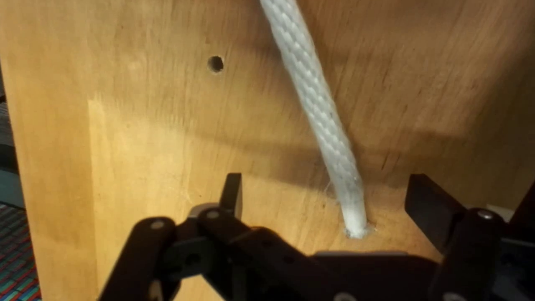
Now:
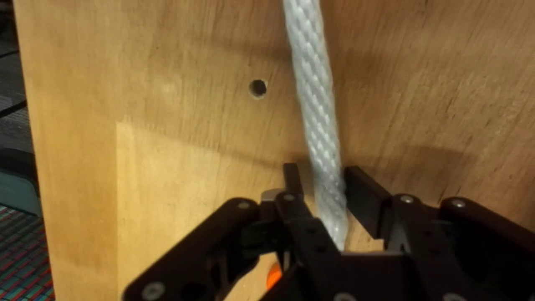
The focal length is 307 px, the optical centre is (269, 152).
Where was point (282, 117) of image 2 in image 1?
[239, 92]
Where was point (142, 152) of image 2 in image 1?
[113, 129]
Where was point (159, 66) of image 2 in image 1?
[124, 45]
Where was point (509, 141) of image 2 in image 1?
[439, 110]
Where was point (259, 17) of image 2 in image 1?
out of view
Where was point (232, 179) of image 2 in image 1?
[197, 154]
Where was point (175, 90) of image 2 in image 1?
[141, 68]
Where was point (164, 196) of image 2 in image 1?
[135, 170]
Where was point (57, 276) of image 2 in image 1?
[39, 253]
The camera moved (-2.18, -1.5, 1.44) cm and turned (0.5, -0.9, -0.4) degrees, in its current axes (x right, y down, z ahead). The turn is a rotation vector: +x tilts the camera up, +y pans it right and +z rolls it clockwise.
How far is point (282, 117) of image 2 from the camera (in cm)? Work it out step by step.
In image 1: (239, 92)
Lens distortion: small
With the camera's turn undone = (239, 92) rotated by (-0.5, 0.9, 0.4) degrees = (244, 95)
Shift in x = 244 - 282 = -38 px
Pixels from centre = 244 - 269 = -25 px
Depth = (focal length × move right - pixels from centre × move ahead) / shift = (307 × (-2.18) - (-25) × 1.44) / (-38) = (-669.26 - (-36)) / (-38) = -633.26 / (-38) = 16.7 cm
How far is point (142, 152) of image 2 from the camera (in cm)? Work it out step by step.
In image 1: (113, 129)
Lens distortion: small
With the camera's turn undone = (113, 129) rotated by (-0.5, 0.9, 0.4) degrees = (119, 131)
Shift in x = 119 - 142 = -23 px
Pixels from centre = 119 - 269 = -150 px
Depth = (focal length × move right - pixels from centre × move ahead) / shift = (307 × (-2.18) - (-150) × 1.44) / (-23) = (-669.26 - (-216)) / (-23) = -453.26 / (-23) = 19.7 cm
